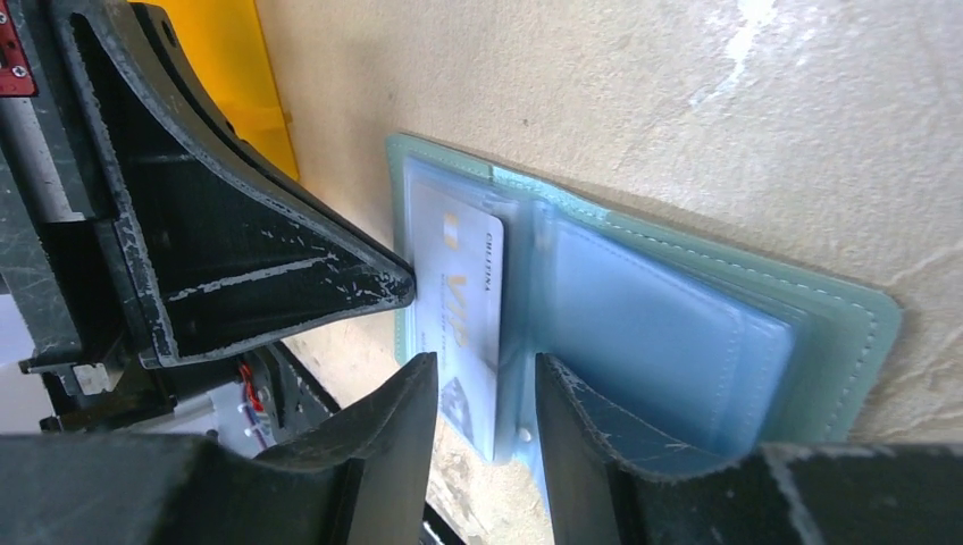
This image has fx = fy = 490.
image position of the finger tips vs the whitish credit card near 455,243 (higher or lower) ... lower
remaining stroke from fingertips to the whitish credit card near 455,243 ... 3.2 cm
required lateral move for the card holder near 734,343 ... right
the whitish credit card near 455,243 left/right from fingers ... left 0.9 cm
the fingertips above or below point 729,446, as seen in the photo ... above
